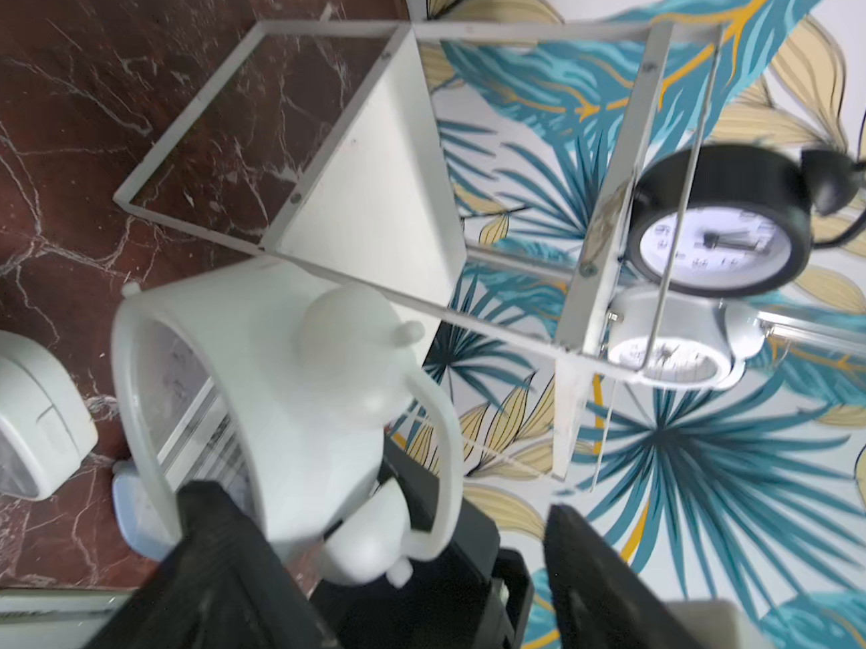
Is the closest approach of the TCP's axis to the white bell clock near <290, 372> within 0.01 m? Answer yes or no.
no

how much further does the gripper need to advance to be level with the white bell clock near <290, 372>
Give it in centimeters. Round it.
3 cm

